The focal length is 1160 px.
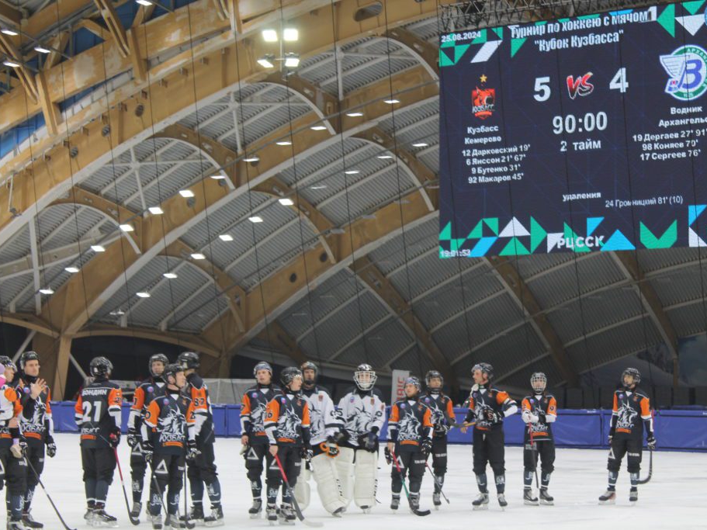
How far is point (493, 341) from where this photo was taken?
55.9m

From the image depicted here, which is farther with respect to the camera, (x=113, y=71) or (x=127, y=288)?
(x=127, y=288)

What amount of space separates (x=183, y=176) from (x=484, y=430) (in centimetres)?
2847

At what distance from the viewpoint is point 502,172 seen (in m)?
25.5

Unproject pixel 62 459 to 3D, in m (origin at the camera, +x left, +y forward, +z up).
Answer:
(6.21, 24.72, -4.16)

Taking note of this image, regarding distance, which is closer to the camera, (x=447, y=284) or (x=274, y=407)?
(x=274, y=407)

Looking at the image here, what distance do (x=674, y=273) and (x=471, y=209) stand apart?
25.8m

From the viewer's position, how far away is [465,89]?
26011mm

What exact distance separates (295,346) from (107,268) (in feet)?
41.8

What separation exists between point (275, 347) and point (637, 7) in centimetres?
3340

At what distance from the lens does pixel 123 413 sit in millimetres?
35122

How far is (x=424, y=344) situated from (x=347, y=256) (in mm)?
9829

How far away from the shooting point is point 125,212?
43292mm

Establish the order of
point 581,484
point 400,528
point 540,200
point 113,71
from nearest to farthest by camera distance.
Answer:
1. point 400,528
2. point 581,484
3. point 540,200
4. point 113,71

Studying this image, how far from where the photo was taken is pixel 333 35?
1281 inches

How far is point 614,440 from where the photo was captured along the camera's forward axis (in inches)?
647

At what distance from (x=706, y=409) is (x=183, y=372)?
112 feet

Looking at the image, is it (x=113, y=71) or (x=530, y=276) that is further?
(x=530, y=276)

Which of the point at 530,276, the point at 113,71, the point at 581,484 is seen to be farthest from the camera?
the point at 530,276

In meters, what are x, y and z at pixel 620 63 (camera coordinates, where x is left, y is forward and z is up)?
(-5.75, 24.86, 4.35)

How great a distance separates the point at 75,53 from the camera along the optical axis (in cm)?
3582

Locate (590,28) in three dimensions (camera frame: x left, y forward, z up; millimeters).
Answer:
(-5174, 25145, 5157)

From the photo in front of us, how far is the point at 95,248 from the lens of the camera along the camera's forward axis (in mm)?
43677
